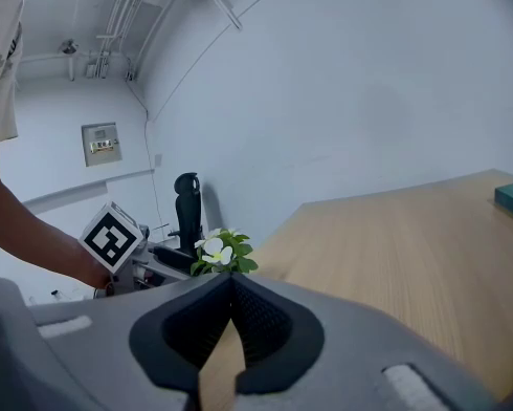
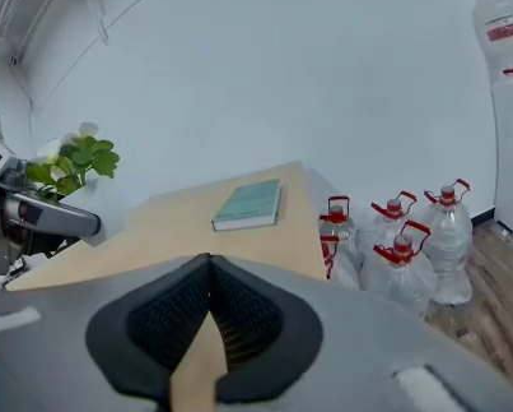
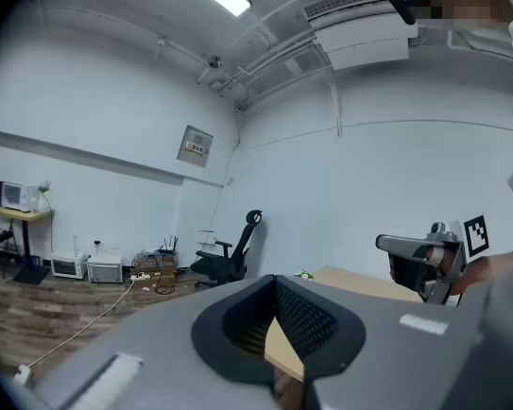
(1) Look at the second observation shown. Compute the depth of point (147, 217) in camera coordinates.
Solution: Approx. 30.7 inches
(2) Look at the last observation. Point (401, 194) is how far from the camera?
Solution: Approx. 30.3 inches
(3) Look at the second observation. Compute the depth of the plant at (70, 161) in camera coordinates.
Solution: Approx. 5.9 inches
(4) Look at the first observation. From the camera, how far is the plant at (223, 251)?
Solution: Approx. 10.2 inches
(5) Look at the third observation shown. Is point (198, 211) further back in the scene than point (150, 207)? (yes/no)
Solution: Yes
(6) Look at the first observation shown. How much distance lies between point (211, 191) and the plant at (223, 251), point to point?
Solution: Approx. 46.4 inches
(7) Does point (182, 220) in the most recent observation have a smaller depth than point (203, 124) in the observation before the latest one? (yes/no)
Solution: No
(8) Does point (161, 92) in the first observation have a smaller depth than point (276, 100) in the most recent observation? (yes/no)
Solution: Yes
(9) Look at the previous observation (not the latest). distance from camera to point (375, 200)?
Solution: Approx. 39.0 inches
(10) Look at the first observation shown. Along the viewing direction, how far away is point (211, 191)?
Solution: Approx. 53.8 inches
